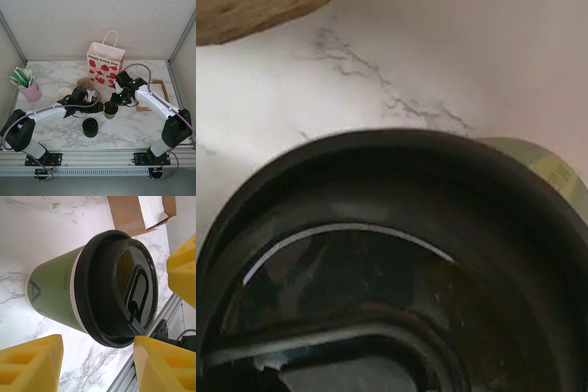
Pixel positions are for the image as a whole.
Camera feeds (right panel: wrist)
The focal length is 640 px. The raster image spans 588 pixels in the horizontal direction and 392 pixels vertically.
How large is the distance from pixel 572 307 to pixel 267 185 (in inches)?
2.37

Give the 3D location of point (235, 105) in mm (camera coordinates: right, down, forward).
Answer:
(-60, -35, 256)

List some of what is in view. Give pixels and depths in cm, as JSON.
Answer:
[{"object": "black lid", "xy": [413, 329], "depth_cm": 10.5}]

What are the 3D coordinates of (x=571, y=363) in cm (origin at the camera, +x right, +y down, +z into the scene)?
(3.0, 2.8, 10.3)

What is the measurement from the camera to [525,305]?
99 mm

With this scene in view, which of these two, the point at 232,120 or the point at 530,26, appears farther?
the point at 232,120

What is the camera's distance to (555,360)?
0.099m

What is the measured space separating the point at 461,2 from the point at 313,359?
0.143 meters

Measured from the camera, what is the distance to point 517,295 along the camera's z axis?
0.100 metres

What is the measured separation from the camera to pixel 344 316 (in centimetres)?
10.9

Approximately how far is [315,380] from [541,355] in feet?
0.132

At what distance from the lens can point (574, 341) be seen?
0.106 metres

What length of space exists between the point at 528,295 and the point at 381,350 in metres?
0.027

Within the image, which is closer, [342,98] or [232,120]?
[342,98]

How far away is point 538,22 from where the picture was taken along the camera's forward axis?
205mm

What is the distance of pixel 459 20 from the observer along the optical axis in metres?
0.215

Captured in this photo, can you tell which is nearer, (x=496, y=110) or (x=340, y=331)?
(x=340, y=331)

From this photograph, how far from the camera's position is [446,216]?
105 millimetres
